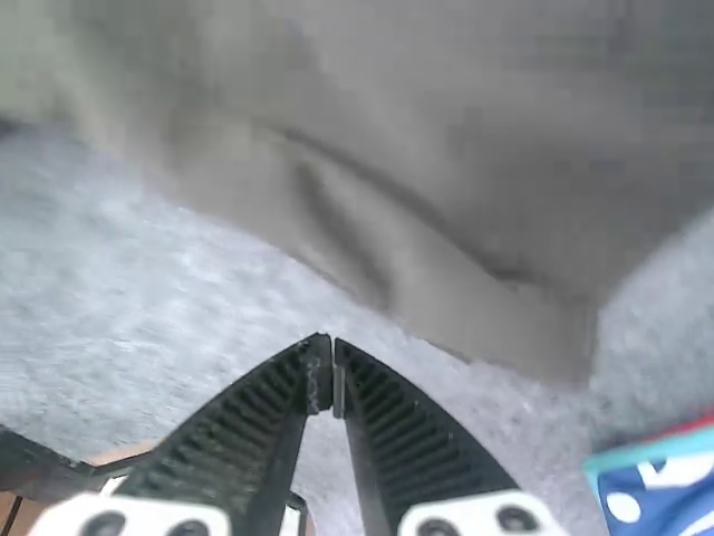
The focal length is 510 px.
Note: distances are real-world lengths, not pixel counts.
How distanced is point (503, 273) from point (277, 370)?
10.8 cm

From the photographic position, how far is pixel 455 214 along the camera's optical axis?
182 mm

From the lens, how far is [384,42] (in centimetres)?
15.8

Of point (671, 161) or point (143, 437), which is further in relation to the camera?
point (143, 437)

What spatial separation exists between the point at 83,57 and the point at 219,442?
5.45 inches

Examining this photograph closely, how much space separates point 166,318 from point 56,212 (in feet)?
0.188

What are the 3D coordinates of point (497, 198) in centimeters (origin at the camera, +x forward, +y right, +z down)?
(17.9, 5.1, -2.3)

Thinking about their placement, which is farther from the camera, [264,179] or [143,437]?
[143,437]

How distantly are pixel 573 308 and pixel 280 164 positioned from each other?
0.409 ft

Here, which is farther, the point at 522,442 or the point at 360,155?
the point at 522,442

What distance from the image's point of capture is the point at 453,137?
17.1cm

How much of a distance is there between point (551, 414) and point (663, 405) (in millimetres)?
47

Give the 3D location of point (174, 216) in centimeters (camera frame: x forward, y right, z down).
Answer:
(18.8, -6.6, -1.8)

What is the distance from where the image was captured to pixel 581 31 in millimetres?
155

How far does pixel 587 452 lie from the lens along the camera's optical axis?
23.4 cm

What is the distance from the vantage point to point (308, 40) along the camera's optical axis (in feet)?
0.522

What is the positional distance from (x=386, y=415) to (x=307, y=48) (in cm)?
11.6

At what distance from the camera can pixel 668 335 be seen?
0.661ft

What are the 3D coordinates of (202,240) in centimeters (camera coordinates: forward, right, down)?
(19.2, -5.7, -0.9)

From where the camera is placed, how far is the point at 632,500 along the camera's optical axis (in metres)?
0.210

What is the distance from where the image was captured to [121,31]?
0.162 m
